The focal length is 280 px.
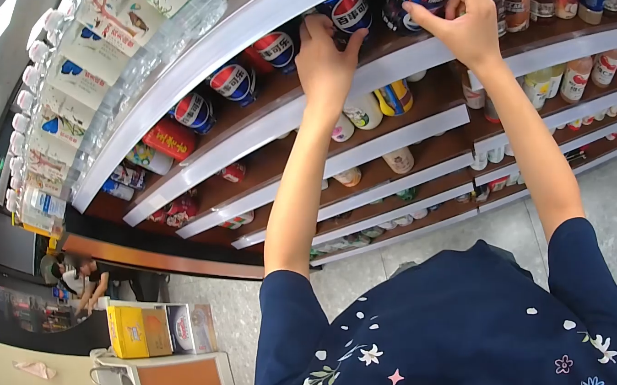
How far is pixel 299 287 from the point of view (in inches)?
12.92

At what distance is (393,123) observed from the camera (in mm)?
535

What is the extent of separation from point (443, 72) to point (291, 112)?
13.00 inches

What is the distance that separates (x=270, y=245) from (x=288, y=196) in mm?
71

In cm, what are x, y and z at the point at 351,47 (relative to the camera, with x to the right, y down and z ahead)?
(4.9, -18.4, 32.0)

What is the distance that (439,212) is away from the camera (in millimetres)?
1214

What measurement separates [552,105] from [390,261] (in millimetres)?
1190

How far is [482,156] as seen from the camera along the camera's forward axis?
79.0cm

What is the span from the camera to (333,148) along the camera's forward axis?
586 mm

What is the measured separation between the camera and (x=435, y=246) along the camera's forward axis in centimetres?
137.4

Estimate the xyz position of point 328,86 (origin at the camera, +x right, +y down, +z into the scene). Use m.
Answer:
(0.020, -0.122, 0.308)

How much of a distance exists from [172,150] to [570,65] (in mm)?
885

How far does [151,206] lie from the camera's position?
649 millimetres

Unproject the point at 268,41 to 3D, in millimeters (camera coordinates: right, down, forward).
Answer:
(-66, -212, 356)

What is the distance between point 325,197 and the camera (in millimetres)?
912

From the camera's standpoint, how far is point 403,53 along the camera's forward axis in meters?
0.326
